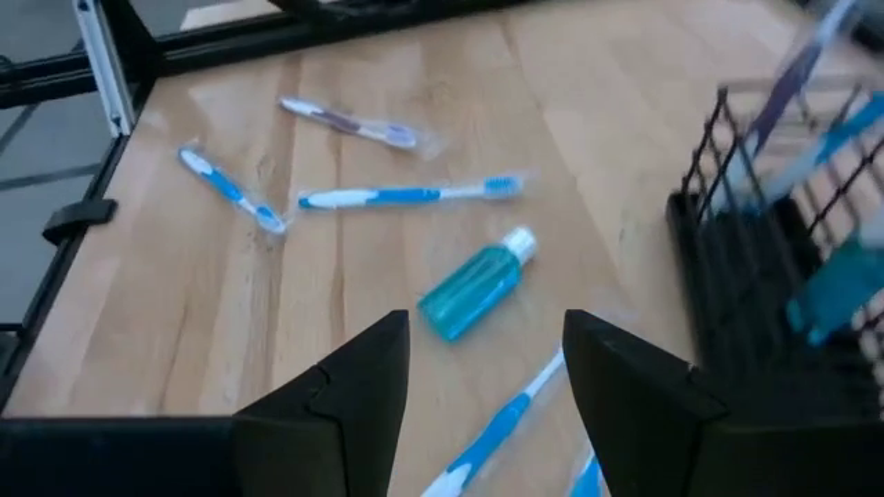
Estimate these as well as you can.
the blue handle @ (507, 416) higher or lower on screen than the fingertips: Lower
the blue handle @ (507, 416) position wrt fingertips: Right 1.0in, then down 4.6in, then forward 4.0in
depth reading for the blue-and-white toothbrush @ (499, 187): 13.4in
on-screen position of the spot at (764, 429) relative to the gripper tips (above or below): Below
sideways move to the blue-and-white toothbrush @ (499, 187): Right 1.2in
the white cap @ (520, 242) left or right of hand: Right
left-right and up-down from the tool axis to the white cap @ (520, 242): Right 1.6in, then down 1.7in
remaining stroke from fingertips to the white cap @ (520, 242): 7.3in
